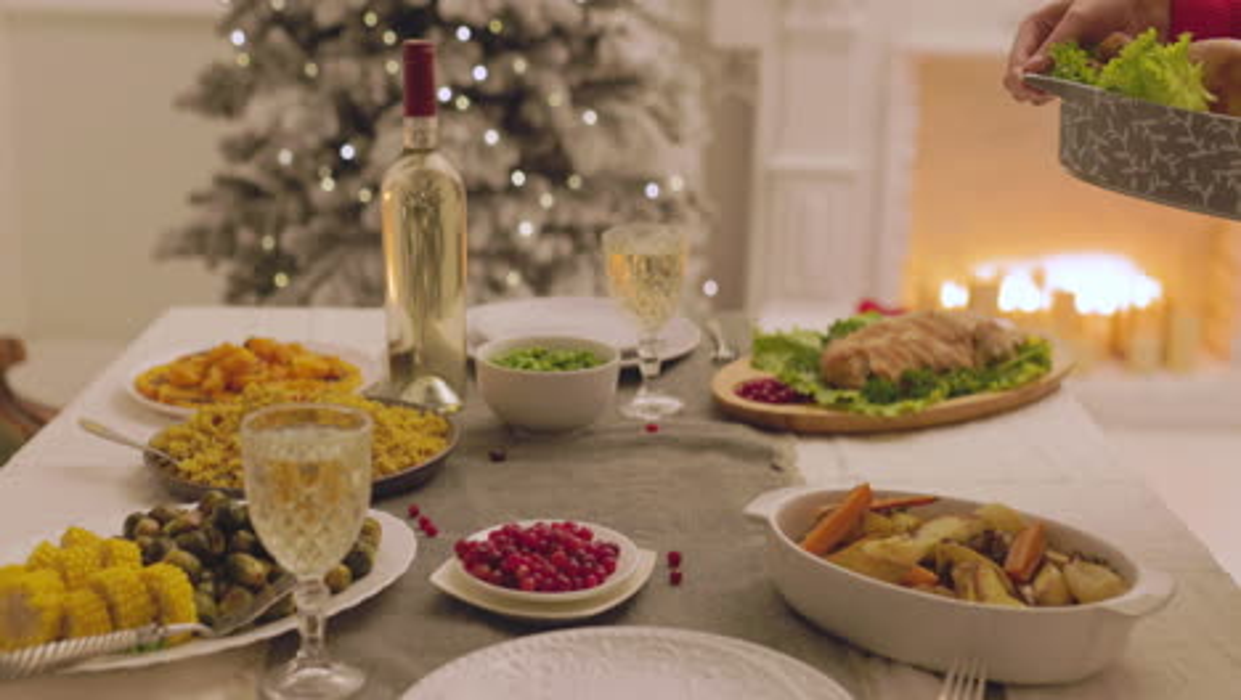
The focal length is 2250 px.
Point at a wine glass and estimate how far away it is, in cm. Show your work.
Position in the image: (648, 300)
Edges: (643, 224), (653, 420)
Apparent size = sqrt((653 - 643)**2 + (420 - 224)**2) = 196 px
Physical size ~ 17.4 cm
Depth = focal length * physical size / apparent size = 2250 * 17.4 / 196 = 199.7 cm
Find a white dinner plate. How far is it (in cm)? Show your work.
Position in the image: (189, 351)
Edges: (125, 385), (369, 359)
Apparent size = sqrt((369 - 125)**2 + (385 - 359)**2) = 245 px
Physical size ~ 22.7 cm
Depth = focal length * physical size / apparent size = 2250 * 22.7 / 245 = 208.5 cm
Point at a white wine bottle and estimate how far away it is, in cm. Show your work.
Position in the image: (425, 253)
Edges: (417, 41), (430, 409)
Apparent size = sqrt((430 - 417)**2 + (409 - 41)**2) = 368 px
Physical size ~ 32.3 cm
Depth = focal length * physical size / apparent size = 2250 * 32.3 / 368 = 197.5 cm
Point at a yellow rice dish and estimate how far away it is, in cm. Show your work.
Position in the image: (224, 438)
Edges: (152, 441), (446, 428)
Apparent size = sqrt((446 - 152)**2 + (441 - 428)**2) = 294 px
Physical size ~ 23.6 cm
Depth = focal length * physical size / apparent size = 2250 * 23.6 / 294 = 180.6 cm
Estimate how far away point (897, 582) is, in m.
1.55
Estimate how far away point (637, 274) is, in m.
1.98
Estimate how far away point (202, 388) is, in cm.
197.8
